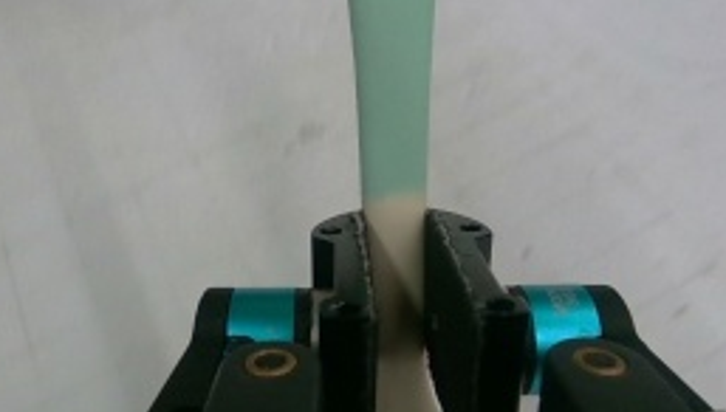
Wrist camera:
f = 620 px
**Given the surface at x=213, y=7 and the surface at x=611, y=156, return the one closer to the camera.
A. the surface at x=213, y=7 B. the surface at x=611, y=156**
B

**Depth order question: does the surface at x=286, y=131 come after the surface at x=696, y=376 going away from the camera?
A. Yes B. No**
A

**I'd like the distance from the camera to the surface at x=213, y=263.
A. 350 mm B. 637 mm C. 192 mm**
C

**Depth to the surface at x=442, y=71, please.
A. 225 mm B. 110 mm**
A

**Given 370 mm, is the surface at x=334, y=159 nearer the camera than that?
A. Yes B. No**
A

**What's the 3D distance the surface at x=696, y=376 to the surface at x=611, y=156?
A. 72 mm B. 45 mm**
A

